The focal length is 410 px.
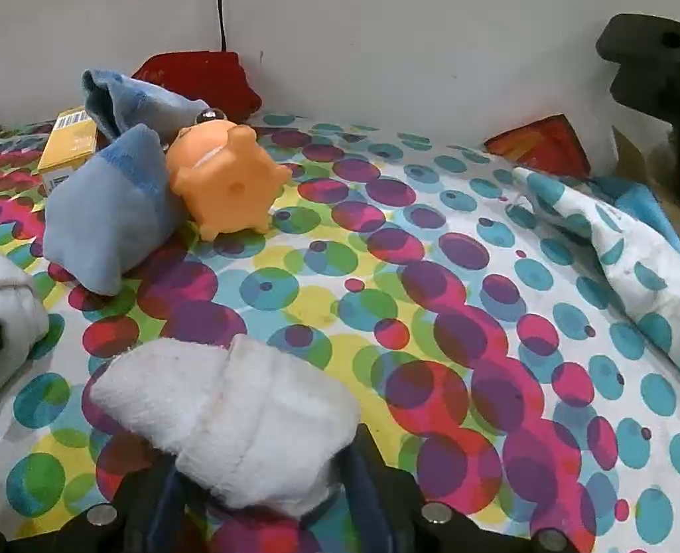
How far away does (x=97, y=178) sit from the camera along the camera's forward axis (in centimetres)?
13.7

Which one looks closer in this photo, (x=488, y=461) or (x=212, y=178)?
(x=488, y=461)

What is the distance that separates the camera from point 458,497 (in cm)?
11.4

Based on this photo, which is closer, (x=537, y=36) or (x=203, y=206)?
(x=203, y=206)

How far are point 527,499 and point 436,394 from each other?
2.03 inches

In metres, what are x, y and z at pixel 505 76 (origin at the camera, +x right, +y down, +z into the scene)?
(0.130, -0.153, 0.267)

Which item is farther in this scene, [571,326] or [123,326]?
[571,326]

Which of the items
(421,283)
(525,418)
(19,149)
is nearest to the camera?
(525,418)

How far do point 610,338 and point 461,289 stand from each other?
88 millimetres

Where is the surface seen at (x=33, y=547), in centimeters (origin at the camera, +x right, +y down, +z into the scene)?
(-6.0, 5.4, 5.1)

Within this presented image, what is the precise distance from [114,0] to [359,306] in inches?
12.31

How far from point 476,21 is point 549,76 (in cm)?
6.9

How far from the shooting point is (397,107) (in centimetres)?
29.9

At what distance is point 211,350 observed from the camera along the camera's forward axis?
0.346 ft

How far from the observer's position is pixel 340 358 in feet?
0.49

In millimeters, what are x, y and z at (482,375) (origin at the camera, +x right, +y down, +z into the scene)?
(57, 37, 151)

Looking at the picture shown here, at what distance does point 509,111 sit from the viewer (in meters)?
0.28

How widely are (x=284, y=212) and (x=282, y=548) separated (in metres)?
0.16

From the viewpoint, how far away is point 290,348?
0.15 meters

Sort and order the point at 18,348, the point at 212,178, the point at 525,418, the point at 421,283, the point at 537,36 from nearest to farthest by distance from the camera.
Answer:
1. the point at 18,348
2. the point at 525,418
3. the point at 212,178
4. the point at 421,283
5. the point at 537,36

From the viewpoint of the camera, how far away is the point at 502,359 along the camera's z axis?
0.16 meters

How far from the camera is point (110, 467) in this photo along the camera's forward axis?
10.5cm

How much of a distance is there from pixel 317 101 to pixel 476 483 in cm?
28.2
